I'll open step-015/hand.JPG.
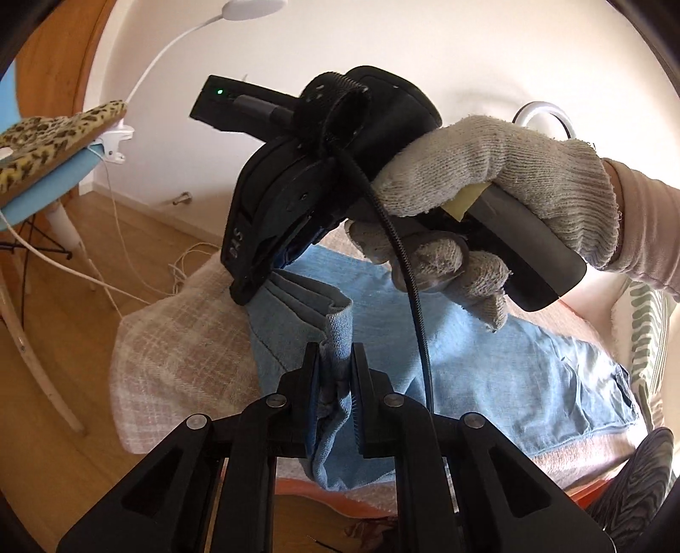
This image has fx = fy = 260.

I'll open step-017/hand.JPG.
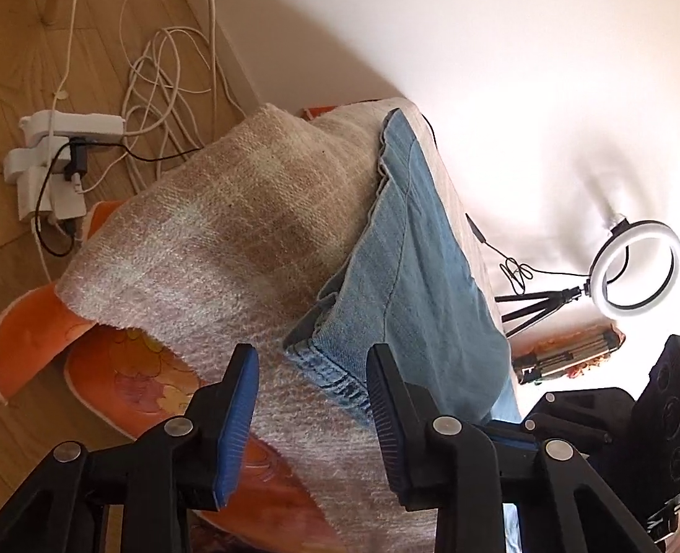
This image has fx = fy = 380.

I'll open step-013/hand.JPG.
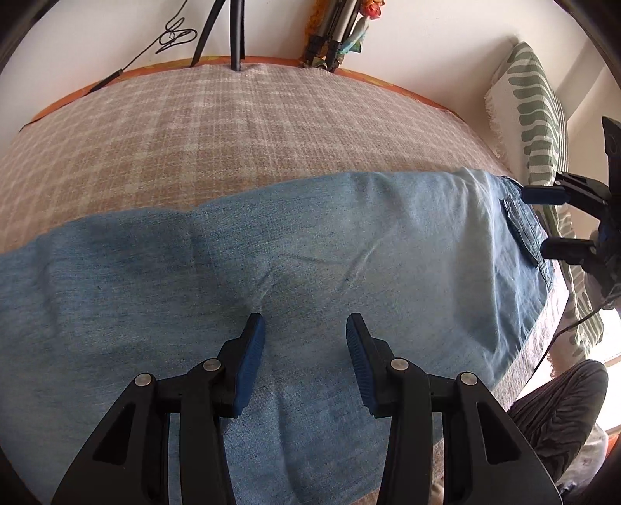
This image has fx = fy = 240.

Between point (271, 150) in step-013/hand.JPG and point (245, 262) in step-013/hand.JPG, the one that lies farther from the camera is point (271, 150) in step-013/hand.JPG.
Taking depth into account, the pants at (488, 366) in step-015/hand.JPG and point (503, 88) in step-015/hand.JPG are 70.0 centimeters apart.
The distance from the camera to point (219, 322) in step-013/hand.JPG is 11.0 centimeters.
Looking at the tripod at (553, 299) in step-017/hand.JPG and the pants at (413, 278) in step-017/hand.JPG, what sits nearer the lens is the pants.
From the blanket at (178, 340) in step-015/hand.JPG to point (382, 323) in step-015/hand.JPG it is 16.5 centimeters.
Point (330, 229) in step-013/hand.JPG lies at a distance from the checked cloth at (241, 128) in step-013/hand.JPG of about 14.2 centimeters.
